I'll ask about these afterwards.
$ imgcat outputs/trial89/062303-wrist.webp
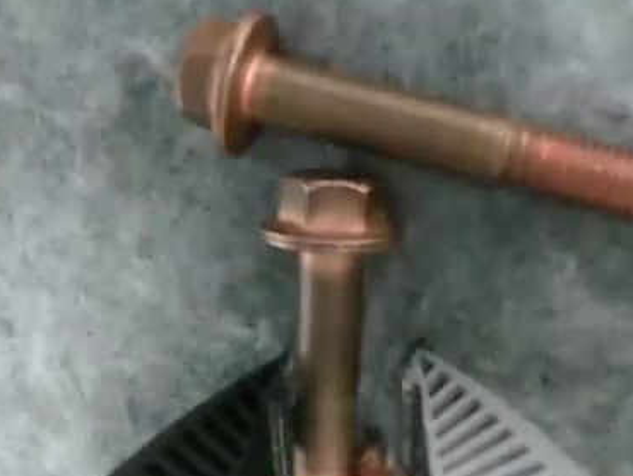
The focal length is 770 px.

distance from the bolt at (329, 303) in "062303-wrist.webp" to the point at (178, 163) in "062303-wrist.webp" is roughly 3.1 cm
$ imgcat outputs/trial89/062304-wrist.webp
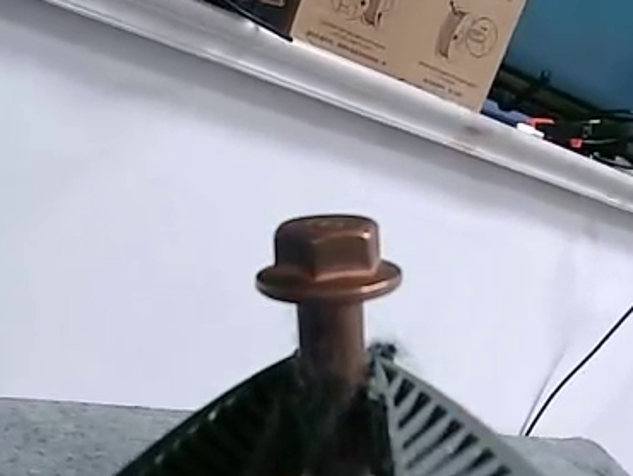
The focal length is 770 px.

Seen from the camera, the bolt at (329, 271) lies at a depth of 12.2 cm.
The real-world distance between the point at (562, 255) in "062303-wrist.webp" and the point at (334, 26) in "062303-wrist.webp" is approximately 4.3 cm.
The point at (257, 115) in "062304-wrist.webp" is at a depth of 50.6 cm.
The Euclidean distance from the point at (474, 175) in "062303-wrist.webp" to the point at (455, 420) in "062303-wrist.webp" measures 3.2 cm.
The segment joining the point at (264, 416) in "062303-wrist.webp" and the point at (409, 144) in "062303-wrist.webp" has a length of 4.3 cm.
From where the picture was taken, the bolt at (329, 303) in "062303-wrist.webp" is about 10.5 cm away.
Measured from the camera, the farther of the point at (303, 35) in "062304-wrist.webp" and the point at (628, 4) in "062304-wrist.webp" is the point at (628, 4) in "062304-wrist.webp".
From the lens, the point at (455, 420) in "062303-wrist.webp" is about 10.2 cm away.
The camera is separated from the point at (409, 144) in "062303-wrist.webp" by 9.9 cm.
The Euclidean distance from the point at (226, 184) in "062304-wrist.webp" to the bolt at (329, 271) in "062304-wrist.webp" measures 39.7 cm.
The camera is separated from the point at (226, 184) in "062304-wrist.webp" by 51.2 cm.
